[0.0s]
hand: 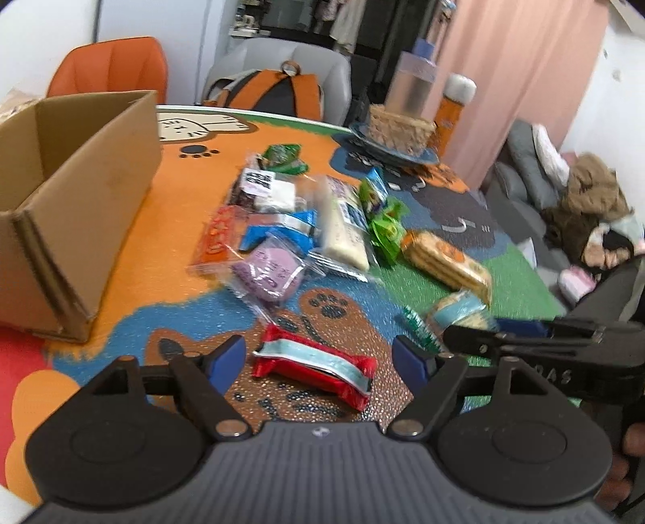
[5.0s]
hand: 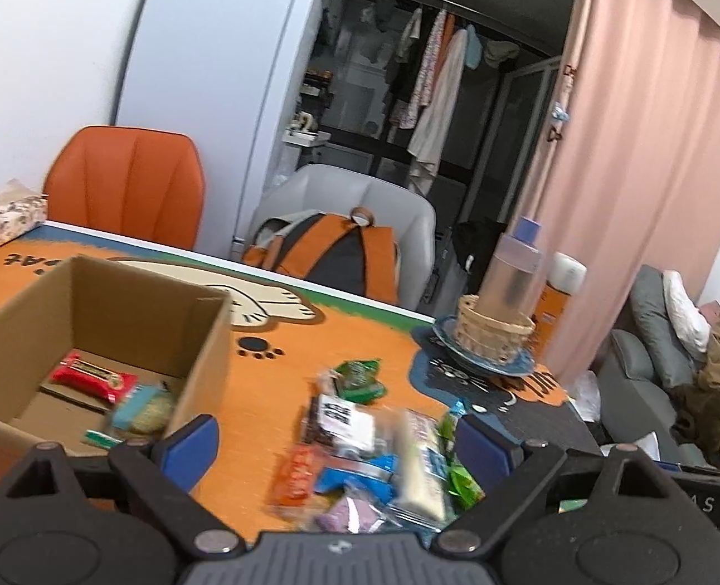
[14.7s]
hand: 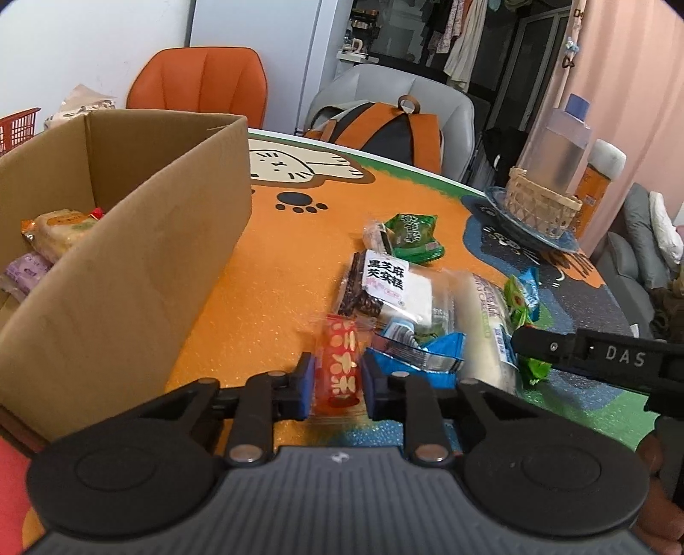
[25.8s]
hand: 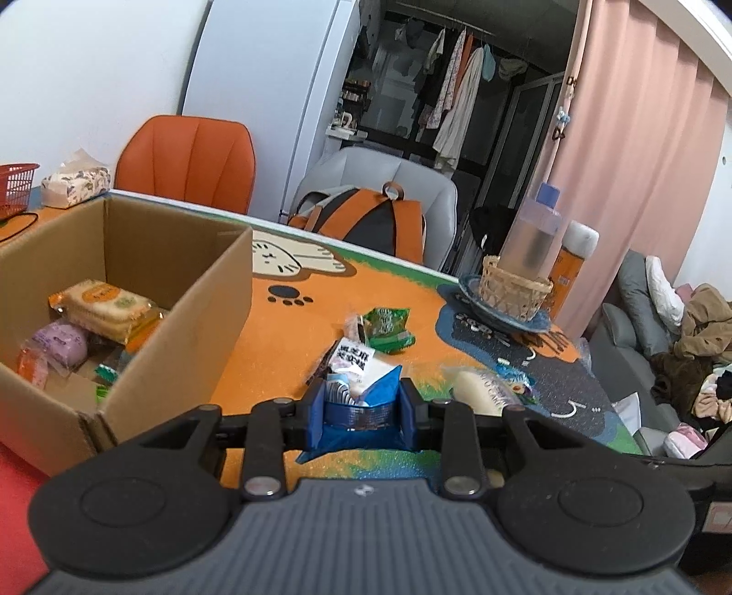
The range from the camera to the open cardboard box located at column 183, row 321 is 6 inches.
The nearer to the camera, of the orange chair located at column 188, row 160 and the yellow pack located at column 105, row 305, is the yellow pack.
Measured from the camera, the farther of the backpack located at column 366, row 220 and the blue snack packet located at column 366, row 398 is the backpack.
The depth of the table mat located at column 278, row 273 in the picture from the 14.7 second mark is 9 inches.
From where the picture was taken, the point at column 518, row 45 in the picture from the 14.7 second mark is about 79 inches away.
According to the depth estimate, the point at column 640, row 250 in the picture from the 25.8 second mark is 63 inches from the camera.
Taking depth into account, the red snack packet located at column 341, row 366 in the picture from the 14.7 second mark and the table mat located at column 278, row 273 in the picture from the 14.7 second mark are 4 inches apart.
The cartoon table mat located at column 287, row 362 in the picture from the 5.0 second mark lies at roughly 18 inches from the camera.
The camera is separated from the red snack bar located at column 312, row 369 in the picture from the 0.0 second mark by 6 inches.
